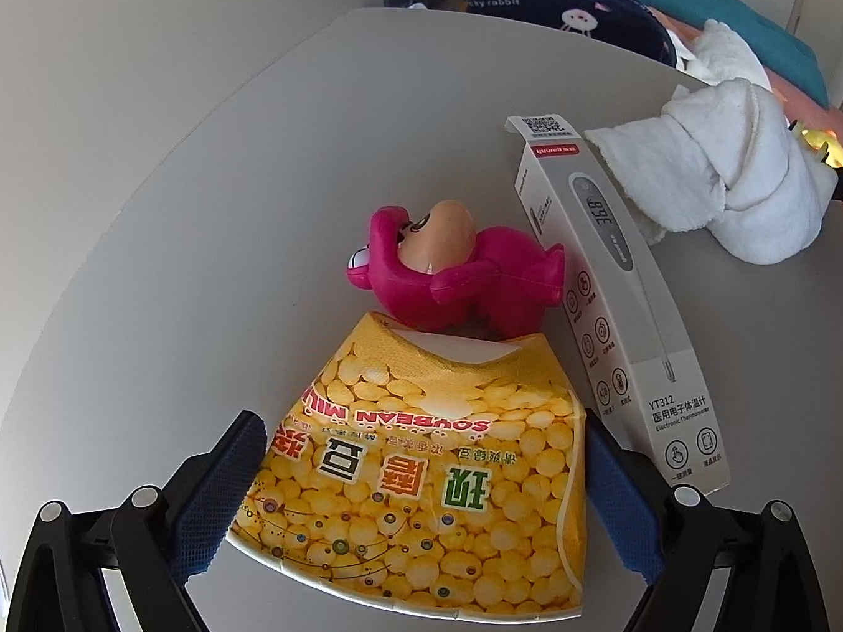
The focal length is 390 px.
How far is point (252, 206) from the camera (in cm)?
17.1
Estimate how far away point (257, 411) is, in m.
0.125
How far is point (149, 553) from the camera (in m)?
0.047
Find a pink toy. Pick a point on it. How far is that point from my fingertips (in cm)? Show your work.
Where the fingertips would meet: at (417, 418), depth ≈ 13.1 cm
Pink toy: at (504, 281), depth ≈ 10.9 cm
Forward = object depth - fingertip depth = 10.9 - 13.1 = -2.2 cm
Right of the fingertips ≈ 2.5 cm
Down from the fingertips ≈ -4.6 cm
Straight-line distance = sqrt(forward^2 + right^2 + down^2) = sqrt((-2.2)^2 + 2.5^2 + (-4.6)^2) = 5.7 cm
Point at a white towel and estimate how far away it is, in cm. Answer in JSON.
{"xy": [719, 162], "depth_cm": 10.8}
